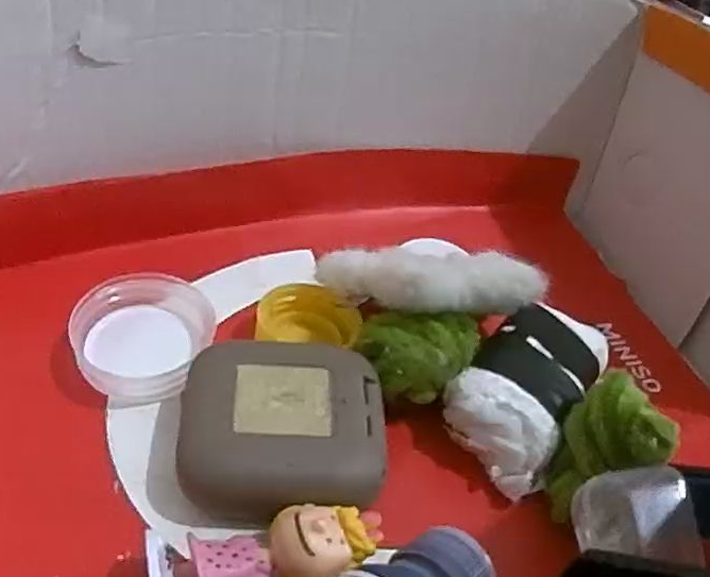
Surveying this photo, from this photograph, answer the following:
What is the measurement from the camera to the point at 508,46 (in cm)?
23.0

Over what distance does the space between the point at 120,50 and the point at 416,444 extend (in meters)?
0.147

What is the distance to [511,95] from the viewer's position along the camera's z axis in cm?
24.3

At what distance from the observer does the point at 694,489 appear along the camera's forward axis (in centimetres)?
14.1

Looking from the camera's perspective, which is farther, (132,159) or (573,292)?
(573,292)

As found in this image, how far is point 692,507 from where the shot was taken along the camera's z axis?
133 millimetres

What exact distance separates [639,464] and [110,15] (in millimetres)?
191

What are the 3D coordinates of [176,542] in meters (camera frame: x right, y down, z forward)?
(-0.040, 0.055, 0.133)

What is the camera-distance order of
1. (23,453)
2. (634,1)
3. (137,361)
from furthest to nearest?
(634,1) > (137,361) > (23,453)

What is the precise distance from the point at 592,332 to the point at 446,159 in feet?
0.309

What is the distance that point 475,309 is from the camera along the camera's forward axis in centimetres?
17.9

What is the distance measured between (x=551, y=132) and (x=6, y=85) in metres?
0.199

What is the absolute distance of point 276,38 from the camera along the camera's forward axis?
0.204m

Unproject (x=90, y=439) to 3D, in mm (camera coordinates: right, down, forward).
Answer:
(-67, 36, 152)

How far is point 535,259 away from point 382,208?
0.062 metres

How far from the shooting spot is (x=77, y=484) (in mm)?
141

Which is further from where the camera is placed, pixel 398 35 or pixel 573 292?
pixel 573 292

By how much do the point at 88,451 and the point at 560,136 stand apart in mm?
214

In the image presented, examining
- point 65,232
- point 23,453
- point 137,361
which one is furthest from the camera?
point 65,232

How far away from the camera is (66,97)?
185 millimetres

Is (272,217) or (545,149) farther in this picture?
(545,149)

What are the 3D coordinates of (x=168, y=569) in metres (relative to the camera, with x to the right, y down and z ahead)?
(-0.037, 0.053, 0.114)

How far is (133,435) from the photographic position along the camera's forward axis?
15.5 cm
